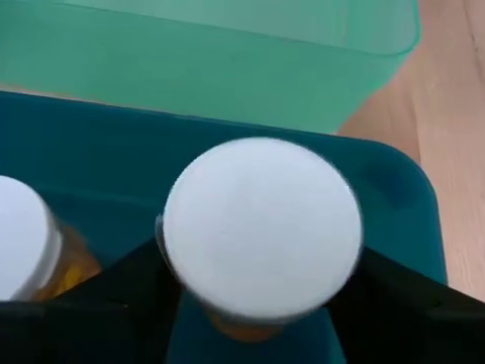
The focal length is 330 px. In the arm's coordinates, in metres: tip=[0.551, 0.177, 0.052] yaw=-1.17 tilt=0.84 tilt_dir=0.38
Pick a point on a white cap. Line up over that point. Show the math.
White cap: pixel (260, 228)
Spot straight below the gripper: (252, 242)
Gap right in the picture ≈ -0.003 m
Gap up in the picture ≈ -0.011 m, ignoring height (the point only appears above the landing spot because of the viewpoint)
Picture right, in the arm's axes = (cos(yaw), sin(yaw)) = (cos(-1.17), sin(-1.17)) = (0.390, -0.921)
Picture up, in the arm's axes = (-sin(yaw), cos(yaw)) = (0.921, 0.390)
Move = gap right · picture right + gap up · picture up = -0.003 · (0.390, -0.921) + (-0.011) · (0.921, 0.390) = (-0.011, -0.002) m
Goal = tip + move = (0.551, 0.177) + (-0.011, -0.002) = (0.540, 0.175) m
Distance to move = √((-0.011)² + (-0.002)²) = 0.011 m
Lined up before the move (within 0.02 m)? 0.011 < 0.02, so yes
